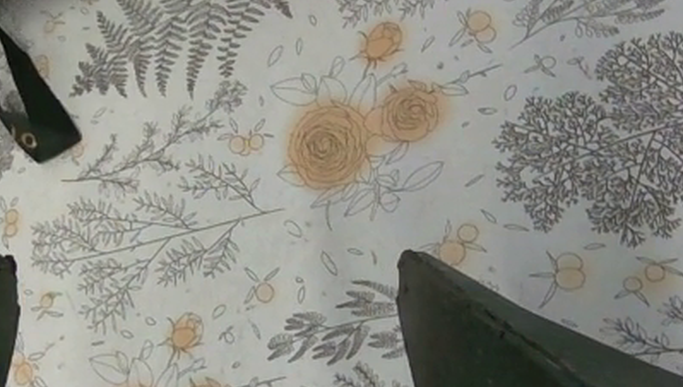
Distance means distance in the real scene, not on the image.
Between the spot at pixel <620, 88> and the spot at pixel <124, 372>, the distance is 27 cm.
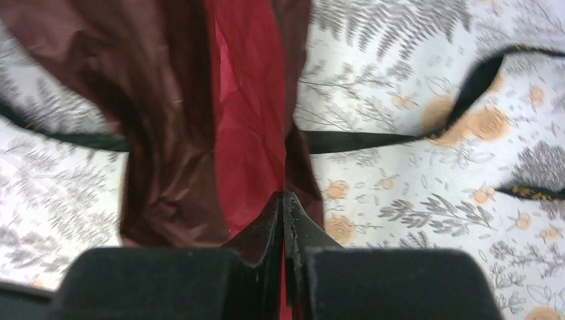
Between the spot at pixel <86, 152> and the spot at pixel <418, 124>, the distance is 31 cm.
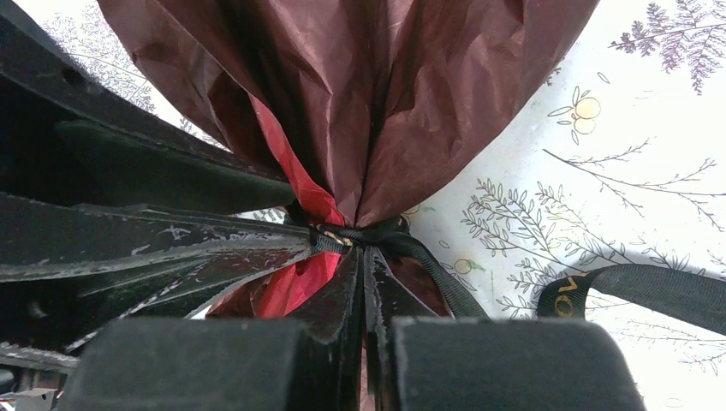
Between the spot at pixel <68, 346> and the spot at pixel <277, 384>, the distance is 11 cm.
